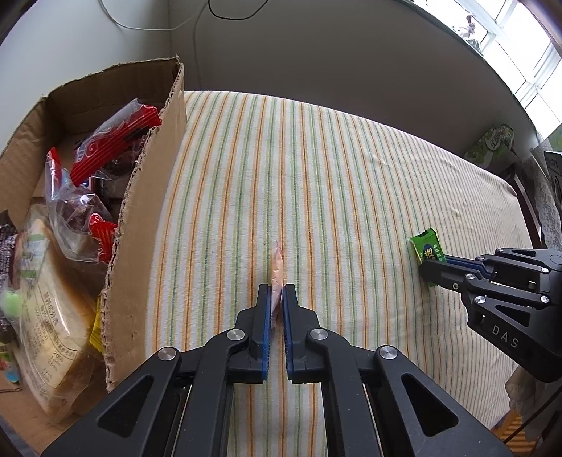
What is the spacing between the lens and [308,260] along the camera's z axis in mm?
142

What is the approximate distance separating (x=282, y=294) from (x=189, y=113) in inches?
6.92

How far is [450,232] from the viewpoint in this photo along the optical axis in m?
0.184

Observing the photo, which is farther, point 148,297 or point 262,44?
point 262,44

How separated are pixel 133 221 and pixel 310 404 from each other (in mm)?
137

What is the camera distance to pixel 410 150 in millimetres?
217

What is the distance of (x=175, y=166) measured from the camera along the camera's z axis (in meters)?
0.150

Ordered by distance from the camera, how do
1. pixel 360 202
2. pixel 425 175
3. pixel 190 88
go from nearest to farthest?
pixel 360 202, pixel 425 175, pixel 190 88

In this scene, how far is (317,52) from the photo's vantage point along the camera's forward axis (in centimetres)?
42.8

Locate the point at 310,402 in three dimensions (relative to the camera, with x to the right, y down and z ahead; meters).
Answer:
(0.018, 0.104, 0.104)

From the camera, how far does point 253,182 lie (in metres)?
0.157

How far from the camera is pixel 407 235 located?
0.168m

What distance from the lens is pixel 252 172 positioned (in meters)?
0.160

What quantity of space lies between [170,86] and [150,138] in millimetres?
88

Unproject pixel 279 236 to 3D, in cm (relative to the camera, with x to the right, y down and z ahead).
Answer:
(-0.1, 0.5, 14.5)

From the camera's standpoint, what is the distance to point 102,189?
0.113 m

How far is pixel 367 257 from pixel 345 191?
0.055 meters

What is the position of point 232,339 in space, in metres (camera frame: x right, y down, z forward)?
(-0.018, 0.042, 0.075)

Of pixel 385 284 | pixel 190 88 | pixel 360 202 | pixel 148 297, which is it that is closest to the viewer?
pixel 148 297

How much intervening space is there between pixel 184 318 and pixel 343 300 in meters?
0.099

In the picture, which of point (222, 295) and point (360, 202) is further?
point (360, 202)

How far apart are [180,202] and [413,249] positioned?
0.606ft

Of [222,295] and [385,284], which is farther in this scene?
[385,284]
